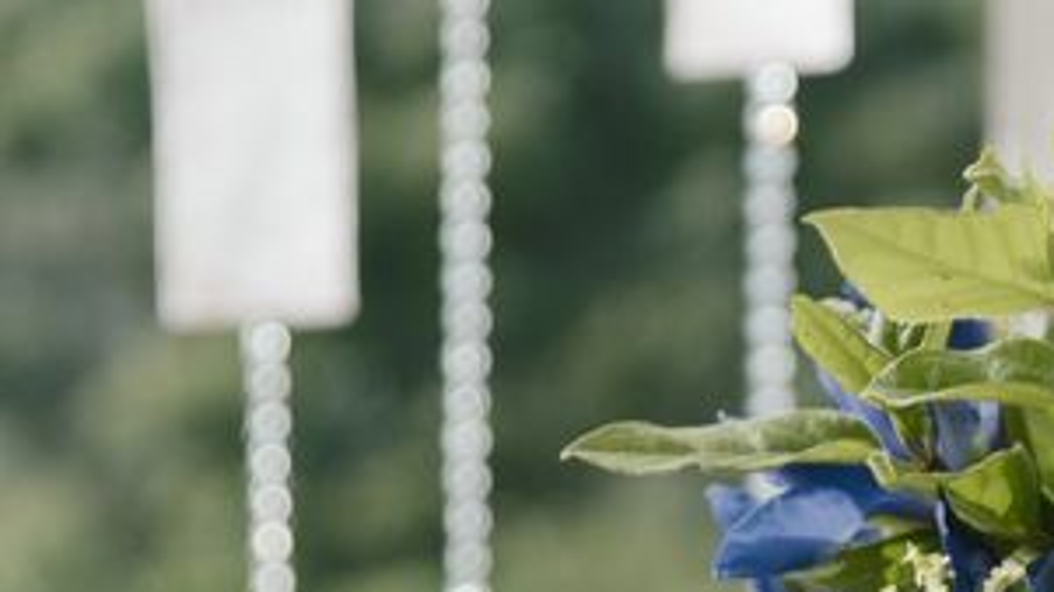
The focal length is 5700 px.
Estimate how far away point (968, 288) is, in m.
1.318
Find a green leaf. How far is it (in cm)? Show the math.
Location: (730, 446)
Endpoints: (562, 457), (877, 439)
Apparent size = sqrt((877 - 562)^2 + (457 - 439)^2) = 316 px
Real size: about 7.5 cm
Distance from the camera = focal length * real size / apparent size = 5700 * 7.5 / 316 = 135.3 cm
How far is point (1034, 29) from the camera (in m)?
2.519
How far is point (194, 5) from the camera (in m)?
2.383
